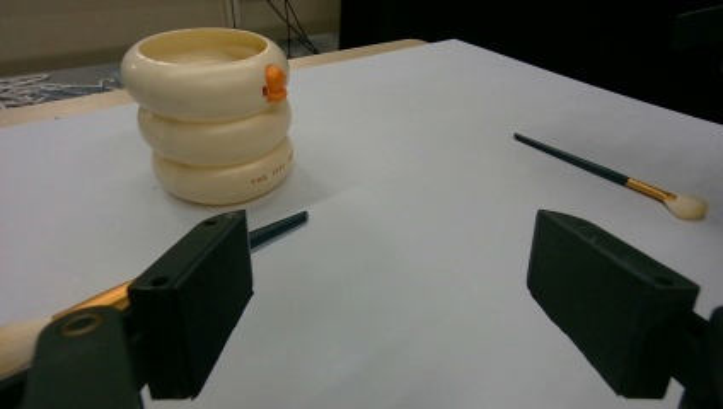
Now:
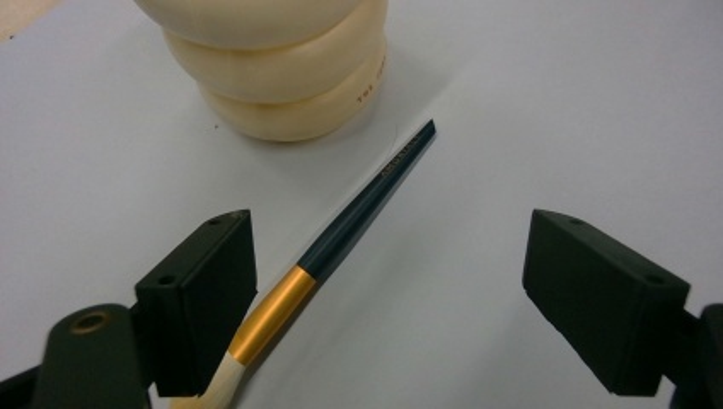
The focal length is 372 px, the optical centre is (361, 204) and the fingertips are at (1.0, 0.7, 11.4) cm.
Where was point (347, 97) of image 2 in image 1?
[243, 177]
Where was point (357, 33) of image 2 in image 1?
[260, 130]
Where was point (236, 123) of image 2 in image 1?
[164, 180]
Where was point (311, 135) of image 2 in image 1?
[214, 201]
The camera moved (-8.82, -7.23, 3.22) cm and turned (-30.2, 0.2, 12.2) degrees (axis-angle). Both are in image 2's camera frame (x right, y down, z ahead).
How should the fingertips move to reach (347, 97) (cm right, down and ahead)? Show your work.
Same point in image 1: (243, 177)
Lens distortion: small
Corrected for the turn = (243, 177) rotated by (30.2, -0.2, -12.2) degrees = (192, -14)
Shift in x = 192 - 347 = -155 px
Pixels from centre = 192 - 361 = -169 px
Depth = (focal length · move right - pixels from centre · move ahead) / shift = (372 · (-8.82) - (-169) · 3.22) / (-155) = (-3281.04 - (-544.18)) / (-155) = -2736.86 / (-155) = 17.7 cm
Right of the camera = (x - centre x) · depth / focal length = (347 - 361) · 17.7 / 372 = -0.7 cm
Down from the camera = (y - centre y) · depth / focal length = (97 - 204) · 17.7 / 372 = -5.1 cm
Offset = (right, down, depth) - fingertips = (-0.7, -5.1, 17.7) - (1.0, 0.7, 11.4) = (-1.7, -5.8, 6.3) cm
Would the fingertips close on that exact spot? no
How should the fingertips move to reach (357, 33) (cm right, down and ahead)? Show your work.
Same point in image 1: (260, 130)
Lens distortion: small
Corrected for the turn = (260, 130) rotated by (30.2, -0.2, -12.2) degrees = (188, -88)
Shift in x = 188 - 357 = -169 px
Pixels from centre = 188 - 361 = -173 px
Depth = (focal length · move right - pixels from centre · move ahead) / shift = (372 · (-8.82) - (-173) · 3.22) / (-169) = (-3281.04 - (-557.06)) / (-169) = -2723.98 / (-169) = 16.1 cm
Right of the camera = (x - centre x) · depth / focal length = (357 - 361) · 16.1 / 372 = -0.2 cm
Down from the camera = (y - centre y) · depth / focal length = (33 - 204) · 16.1 / 372 = -7.4 cm
Offset = (right, down, depth) - fingertips = (-0.2, -7.4, 16.1) - (1.0, 0.7, 11.4) = (-1.2, -8.1, 4.7) cm
Would the fingertips close on that exact spot? no
